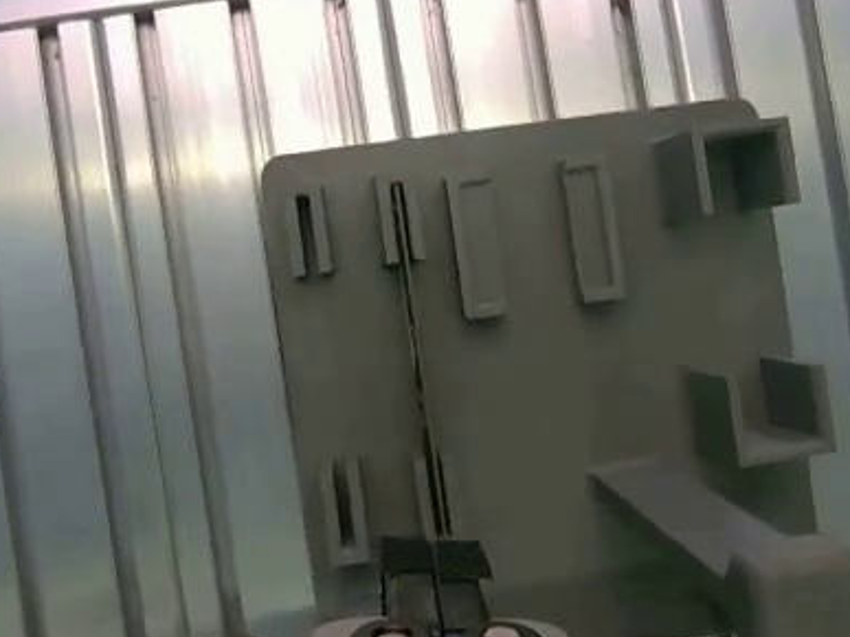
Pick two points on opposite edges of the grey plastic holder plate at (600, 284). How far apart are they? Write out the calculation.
Physical size ≈ 20.3 cm
Edges: (293, 424), (787, 354)
Size in pixels = sqrt((787 - 293)^2 + (424 - 354)^2) = 499 px
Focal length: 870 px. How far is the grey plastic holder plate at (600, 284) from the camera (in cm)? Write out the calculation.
Distance from the camera = focal length * physical size / size in pixels = 870 * 20.3 / 499 = 35.4 cm
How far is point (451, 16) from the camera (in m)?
0.36
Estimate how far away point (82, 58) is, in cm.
35.9
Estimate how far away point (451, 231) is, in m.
0.35
